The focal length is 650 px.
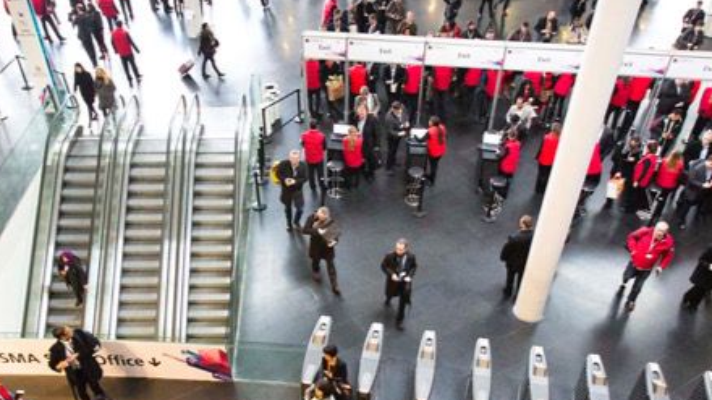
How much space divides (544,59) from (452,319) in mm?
4999

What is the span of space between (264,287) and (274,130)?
435 cm

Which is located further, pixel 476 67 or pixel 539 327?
pixel 476 67

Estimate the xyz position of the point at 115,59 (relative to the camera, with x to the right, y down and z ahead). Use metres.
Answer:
(-5.84, -3.35, 16.16)

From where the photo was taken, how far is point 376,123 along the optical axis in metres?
11.9

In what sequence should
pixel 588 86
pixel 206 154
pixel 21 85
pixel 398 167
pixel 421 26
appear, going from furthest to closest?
pixel 421 26 > pixel 21 85 > pixel 398 167 > pixel 206 154 > pixel 588 86

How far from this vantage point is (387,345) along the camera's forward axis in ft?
28.5

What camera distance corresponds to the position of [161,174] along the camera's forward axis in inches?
408

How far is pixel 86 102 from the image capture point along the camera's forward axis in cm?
1245

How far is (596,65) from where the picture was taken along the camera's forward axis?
714cm

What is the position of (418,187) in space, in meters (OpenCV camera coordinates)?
(1.06, -0.19, 11.27)

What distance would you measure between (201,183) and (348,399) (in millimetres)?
4674

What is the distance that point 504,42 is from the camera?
11.4 meters

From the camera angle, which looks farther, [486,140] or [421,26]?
[421,26]

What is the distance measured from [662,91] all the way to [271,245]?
8114 mm

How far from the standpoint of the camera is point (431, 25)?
62.0 feet

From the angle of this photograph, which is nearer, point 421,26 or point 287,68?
point 287,68

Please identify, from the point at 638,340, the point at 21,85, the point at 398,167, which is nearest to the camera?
the point at 638,340

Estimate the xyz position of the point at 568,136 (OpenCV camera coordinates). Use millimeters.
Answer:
(2473, -705, 7750)

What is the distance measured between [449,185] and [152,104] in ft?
21.5

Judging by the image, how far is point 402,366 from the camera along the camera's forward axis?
8351mm

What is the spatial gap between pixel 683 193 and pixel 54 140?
33.4ft

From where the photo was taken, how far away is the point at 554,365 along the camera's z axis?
8455mm
